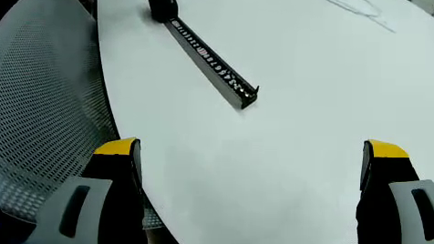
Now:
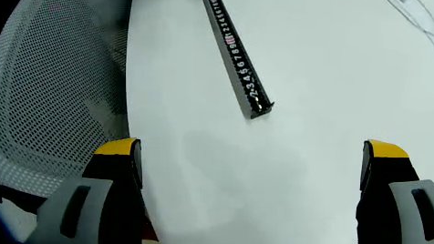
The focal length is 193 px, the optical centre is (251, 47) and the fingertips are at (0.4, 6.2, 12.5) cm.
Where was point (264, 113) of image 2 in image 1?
[253, 100]
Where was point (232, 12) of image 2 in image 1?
[196, 31]
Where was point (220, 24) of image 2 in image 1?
[189, 41]
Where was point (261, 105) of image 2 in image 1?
[247, 94]
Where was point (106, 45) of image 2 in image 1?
[79, 72]
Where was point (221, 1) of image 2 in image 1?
[184, 24]
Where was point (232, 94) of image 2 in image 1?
[217, 93]
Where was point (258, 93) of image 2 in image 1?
[241, 85]
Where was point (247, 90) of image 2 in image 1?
[231, 86]
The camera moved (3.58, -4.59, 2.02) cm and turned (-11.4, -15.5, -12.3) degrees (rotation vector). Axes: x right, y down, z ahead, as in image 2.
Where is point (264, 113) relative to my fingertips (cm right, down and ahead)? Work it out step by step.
In image 1: (253, 100)
Lens distortion: small
With the camera's turn undone = (253, 100) rotated by (11.4, 15.5, 12.3) degrees = (298, 66)
Shift in y = 66 - 113 = -47 px
Pixels from centre = 66 - 47 = 19 px
Depth = (focal length · move down - pixels from centre · move ahead) / shift = (193 · (-4.59) - 19 · 2.02) / (-47) = (-885.87 - 38.38) / (-47) = -924.25 / (-47) = 19.7 cm
Right of the camera ≈ 1.4 cm
Down from the camera ≈ 7.0 cm
Offset = (right, down, depth) - fingertips = (1.4, 7.0, 19.7) - (0.4, 6.2, 12.5) = (1.0, 0.8, 7.2) cm
Would the fingertips close on that exact spot? no
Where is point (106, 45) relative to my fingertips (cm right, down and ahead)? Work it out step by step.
In image 1: (79, 72)
Lens distortion: too large to triangulate
Depth by eye ≈ 22.2 cm
Right of the camera ≈ -21.0 cm
Down from the camera ≈ -0.3 cm
Offset = (right, down, depth) - fingertips = (-21.0, -0.3, 22.2) - (0.4, 6.2, 12.5) = (-21.4, -6.5, 9.7) cm
Would the fingertips close on that exact spot? no
